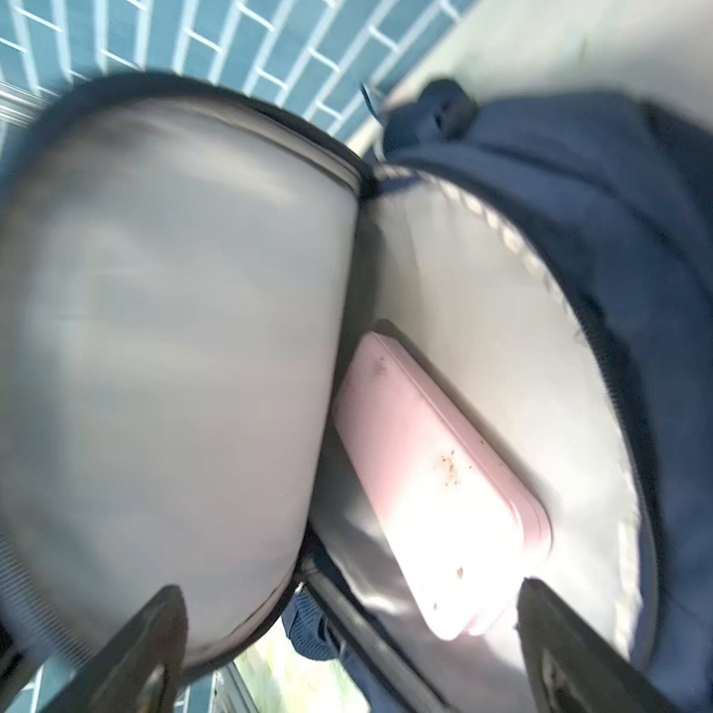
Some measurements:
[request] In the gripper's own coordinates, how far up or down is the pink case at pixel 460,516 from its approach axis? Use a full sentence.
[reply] The TCP, moving up or down in the gripper's own frame to center on the pink case at pixel 460,516, needs to go 7.1 centimetres down.
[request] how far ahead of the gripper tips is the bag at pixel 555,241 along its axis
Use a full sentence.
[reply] The along-axis distance from the fingertips to the bag at pixel 555,241 works out to 11.1 centimetres.
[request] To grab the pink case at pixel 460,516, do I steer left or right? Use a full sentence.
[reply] To grasp the pink case at pixel 460,516, the jaws have to slide right.
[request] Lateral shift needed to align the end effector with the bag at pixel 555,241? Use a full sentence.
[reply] Measured sideways from the fingers, the position of the bag at pixel 555,241 is 9.1 centimetres to the right.
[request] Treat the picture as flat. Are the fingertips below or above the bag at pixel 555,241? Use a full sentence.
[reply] In the picture, the fingertips are below the bag at pixel 555,241.
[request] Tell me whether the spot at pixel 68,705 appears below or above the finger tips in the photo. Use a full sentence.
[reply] The spot at pixel 68,705 appears below the finger tips in the photo.
